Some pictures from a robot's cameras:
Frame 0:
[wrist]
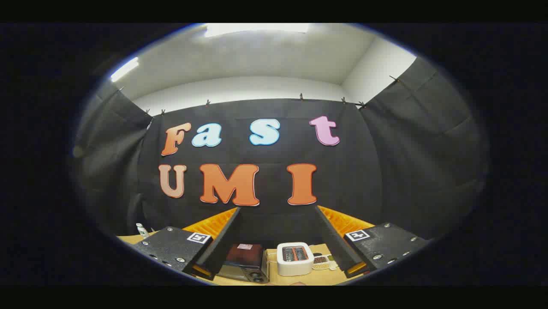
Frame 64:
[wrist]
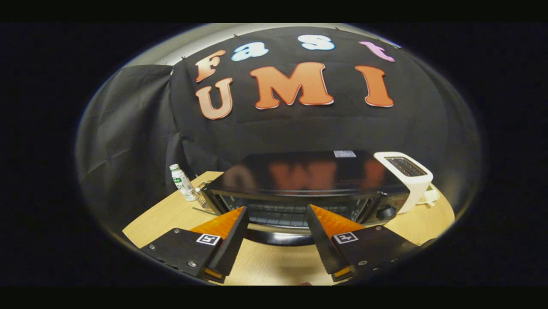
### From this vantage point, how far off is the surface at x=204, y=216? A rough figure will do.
0.43 m

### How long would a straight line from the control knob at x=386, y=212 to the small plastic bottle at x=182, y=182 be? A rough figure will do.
0.69 m

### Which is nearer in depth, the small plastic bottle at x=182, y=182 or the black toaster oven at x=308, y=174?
The black toaster oven

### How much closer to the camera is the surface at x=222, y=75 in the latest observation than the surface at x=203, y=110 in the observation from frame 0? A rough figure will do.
0.35 m

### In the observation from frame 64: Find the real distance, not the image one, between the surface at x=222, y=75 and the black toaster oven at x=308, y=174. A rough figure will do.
0.91 m

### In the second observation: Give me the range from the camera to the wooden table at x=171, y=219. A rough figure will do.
0.39 m

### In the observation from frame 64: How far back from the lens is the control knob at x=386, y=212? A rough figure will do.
0.19 m

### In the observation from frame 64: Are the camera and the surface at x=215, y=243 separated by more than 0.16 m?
Nope

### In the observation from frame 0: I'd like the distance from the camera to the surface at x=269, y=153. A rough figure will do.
0.95 m

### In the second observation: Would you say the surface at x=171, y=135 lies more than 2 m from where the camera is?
Nope

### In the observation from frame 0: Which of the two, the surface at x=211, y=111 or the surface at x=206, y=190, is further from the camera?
The surface at x=211, y=111

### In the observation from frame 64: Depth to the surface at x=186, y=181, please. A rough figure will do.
0.51 m

